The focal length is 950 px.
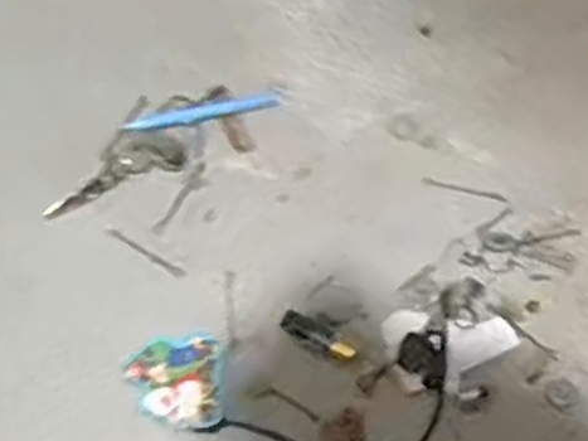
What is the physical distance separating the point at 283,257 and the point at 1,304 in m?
0.18

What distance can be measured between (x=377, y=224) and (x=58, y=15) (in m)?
0.28

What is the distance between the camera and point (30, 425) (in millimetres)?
544

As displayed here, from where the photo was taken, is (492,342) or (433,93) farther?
(433,93)

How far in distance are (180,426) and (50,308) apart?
118mm

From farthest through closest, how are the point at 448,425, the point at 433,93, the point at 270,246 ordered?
1. the point at 433,93
2. the point at 270,246
3. the point at 448,425

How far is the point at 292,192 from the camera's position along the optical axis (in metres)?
0.63

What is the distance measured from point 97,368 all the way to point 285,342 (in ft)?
0.37

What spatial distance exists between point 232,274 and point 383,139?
5.78 inches

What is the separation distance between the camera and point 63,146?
64.0 cm

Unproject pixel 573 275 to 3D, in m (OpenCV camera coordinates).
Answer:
(0.180, 0.035, 0.610)

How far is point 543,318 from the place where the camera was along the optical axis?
59.3 cm

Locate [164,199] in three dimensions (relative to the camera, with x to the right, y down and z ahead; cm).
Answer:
(-8.4, -1.3, 61.5)

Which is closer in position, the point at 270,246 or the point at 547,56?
the point at 270,246

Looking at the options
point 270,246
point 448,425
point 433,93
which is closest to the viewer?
point 448,425

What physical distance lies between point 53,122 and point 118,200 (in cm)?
8.3

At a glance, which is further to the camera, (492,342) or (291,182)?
(291,182)

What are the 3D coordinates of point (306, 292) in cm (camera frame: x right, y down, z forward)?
(0.8, 4.5, 59.0)

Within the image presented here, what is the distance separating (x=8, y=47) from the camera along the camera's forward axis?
0.68 meters

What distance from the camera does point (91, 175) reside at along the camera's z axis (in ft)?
2.04

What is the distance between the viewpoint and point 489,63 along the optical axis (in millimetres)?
698

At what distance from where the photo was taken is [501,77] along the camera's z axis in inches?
27.12

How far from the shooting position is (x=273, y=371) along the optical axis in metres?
0.56
